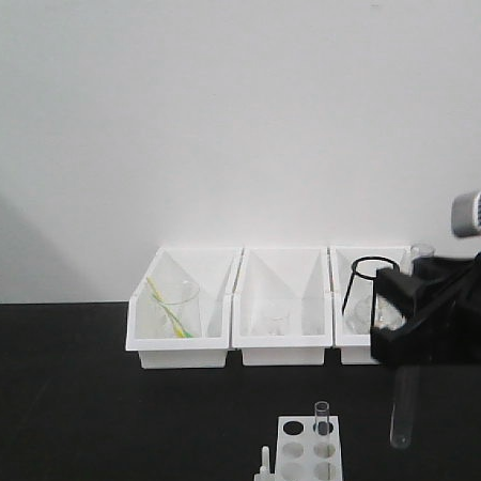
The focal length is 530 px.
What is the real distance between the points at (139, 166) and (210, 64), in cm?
21.6
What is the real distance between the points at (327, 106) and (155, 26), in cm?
30.1
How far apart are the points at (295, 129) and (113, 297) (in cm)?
48.3
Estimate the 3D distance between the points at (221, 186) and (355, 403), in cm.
44.1
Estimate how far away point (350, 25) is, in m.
0.83
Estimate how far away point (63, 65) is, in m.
0.85
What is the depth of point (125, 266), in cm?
99.7
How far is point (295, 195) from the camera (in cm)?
94.7
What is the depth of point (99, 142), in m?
0.91
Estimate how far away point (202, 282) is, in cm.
99.5
